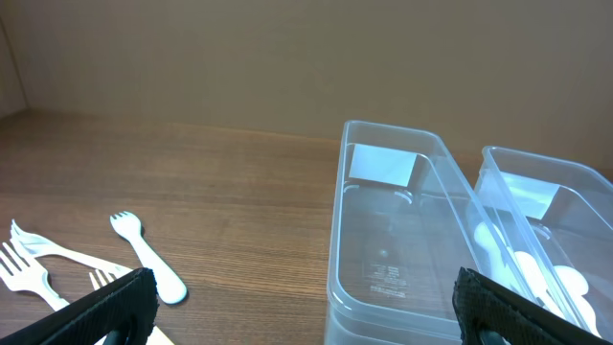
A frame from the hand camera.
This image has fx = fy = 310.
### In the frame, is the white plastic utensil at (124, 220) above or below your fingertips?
The white plastic utensil at (124, 220) appears above the fingertips in the frame.

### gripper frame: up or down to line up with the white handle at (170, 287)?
In the end effector's frame, pointing straight at the white handle at (170, 287) requires the gripper to move down.

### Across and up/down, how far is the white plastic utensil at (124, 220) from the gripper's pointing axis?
It's 20.7 cm to the left and 13.1 cm down in the gripper's frame.

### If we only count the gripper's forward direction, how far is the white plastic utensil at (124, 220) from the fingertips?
About 22.0 cm, forward only.

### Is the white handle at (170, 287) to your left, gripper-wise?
Yes

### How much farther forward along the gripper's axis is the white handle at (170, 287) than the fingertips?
About 13.6 cm, forward only.

